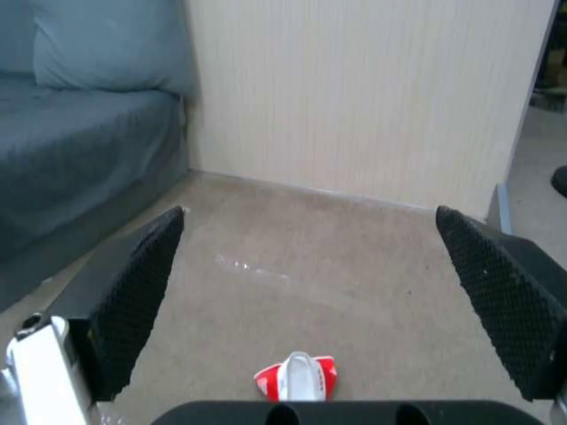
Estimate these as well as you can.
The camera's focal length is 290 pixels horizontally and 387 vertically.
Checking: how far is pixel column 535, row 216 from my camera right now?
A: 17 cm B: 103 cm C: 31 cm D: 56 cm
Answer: B: 103 cm
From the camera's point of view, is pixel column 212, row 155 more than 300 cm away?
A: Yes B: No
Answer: B: No
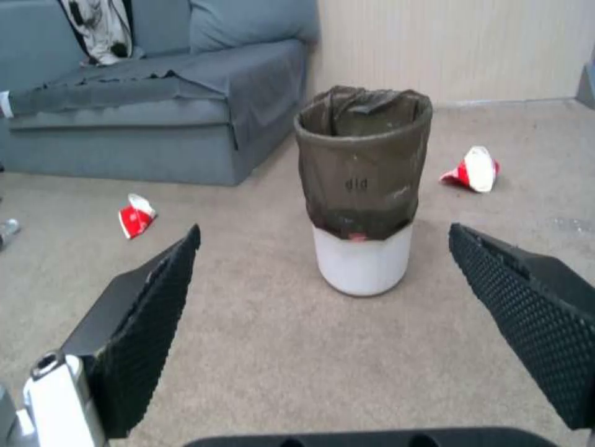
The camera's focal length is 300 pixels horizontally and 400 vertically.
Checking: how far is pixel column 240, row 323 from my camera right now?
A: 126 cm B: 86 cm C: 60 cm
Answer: C: 60 cm
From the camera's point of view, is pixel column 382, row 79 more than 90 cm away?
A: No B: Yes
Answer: B: Yes
